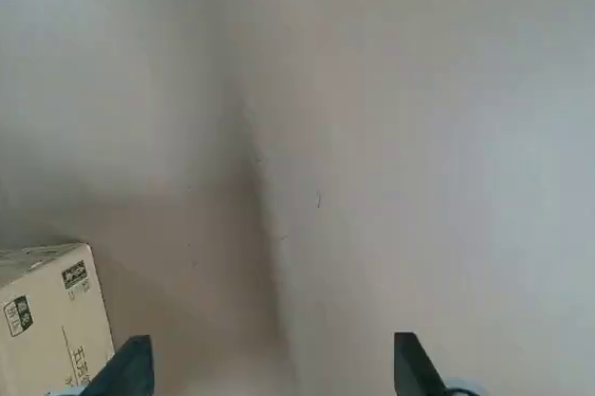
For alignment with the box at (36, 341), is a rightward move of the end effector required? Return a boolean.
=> false
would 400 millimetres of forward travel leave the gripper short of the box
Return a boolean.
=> false
